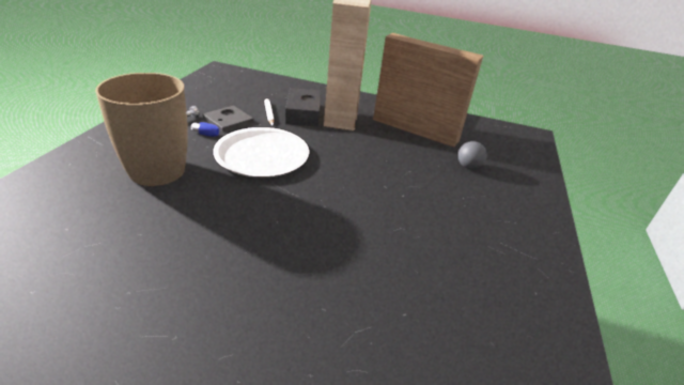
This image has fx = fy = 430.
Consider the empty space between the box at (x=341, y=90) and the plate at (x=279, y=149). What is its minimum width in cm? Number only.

7.6

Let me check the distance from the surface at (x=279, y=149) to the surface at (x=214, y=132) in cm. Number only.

10.7

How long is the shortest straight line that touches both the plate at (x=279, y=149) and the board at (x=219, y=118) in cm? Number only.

2.8

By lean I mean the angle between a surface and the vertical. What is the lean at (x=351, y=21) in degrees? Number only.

0

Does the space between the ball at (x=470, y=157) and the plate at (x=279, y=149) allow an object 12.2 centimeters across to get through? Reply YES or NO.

YES

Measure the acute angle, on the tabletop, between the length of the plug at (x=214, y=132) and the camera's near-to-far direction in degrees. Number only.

80

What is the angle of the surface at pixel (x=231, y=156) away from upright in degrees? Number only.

89

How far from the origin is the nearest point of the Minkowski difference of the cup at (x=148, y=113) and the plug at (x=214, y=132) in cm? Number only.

7.0

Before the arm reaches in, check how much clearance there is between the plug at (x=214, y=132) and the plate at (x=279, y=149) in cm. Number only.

1.9

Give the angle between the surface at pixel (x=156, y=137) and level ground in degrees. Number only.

87

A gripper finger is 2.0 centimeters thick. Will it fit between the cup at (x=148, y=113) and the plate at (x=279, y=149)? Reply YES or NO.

YES

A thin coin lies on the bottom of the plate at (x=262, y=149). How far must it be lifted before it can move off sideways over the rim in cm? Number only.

0.8

